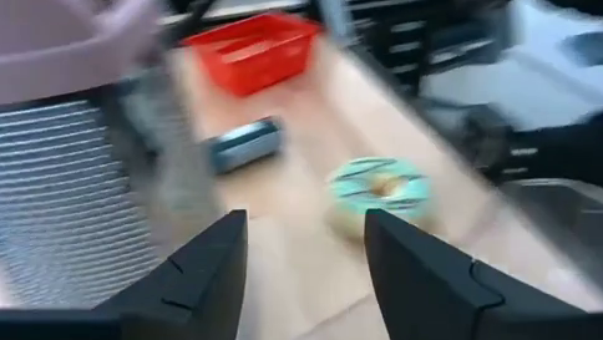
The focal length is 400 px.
(1) What's the camera depth reading for point (20, 42)?
Solution: Approximately 10.8 centimetres
(2) Find the depth of point (229, 170).
Solution: Approximately 38.2 centimetres
(3) Need depth of point (57, 244) from the camera.
Solution: Approximately 14.7 centimetres
(4) I want to know how far point (398, 148) is from the camera.
Solution: Approximately 41.0 centimetres
(5) Please verify whether the lens is less than 91 centimetres from point (249, 126). Return a boolean.
Solution: True
(6) Next, the distance between point (249, 126) and point (398, 148).
Solution: Approximately 14.9 centimetres
